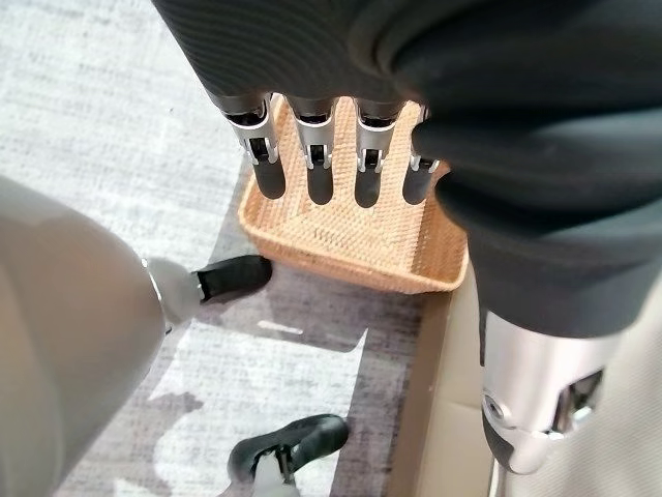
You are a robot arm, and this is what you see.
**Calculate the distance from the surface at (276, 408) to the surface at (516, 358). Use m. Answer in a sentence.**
From the surface at (276, 408) to the surface at (516, 358) it is 0.543 m.

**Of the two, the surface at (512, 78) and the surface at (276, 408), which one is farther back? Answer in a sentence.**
Between the surface at (276, 408) and the surface at (512, 78), the one that lies farther from the camera is the surface at (276, 408).

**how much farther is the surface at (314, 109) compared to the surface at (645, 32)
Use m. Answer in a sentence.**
The extra depth of the surface at (314, 109) over the surface at (645, 32) is 0.094 m.

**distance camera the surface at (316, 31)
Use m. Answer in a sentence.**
The surface at (316, 31) appears at a camera distance of 0.064 m.

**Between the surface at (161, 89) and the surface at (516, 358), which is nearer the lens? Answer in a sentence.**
In the depth comparison of the surface at (516, 358) and the surface at (161, 89), the closer one is the surface at (516, 358).

